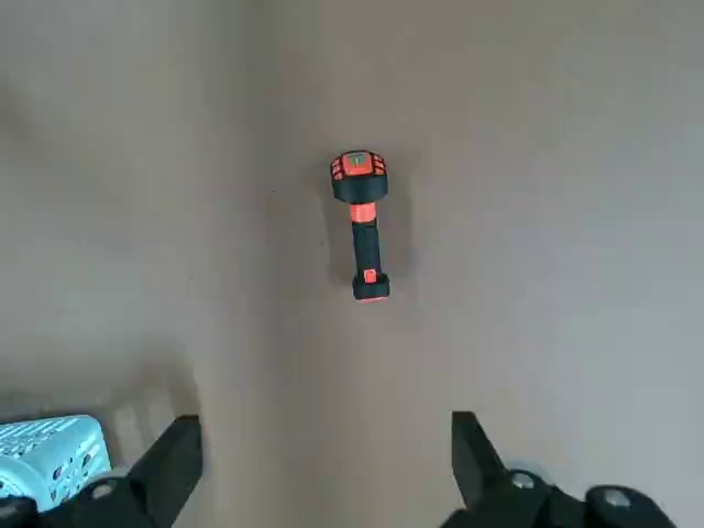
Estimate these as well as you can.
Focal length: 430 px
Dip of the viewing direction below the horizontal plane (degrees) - 81°
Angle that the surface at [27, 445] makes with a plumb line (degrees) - 6°
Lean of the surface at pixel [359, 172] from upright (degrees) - 39°
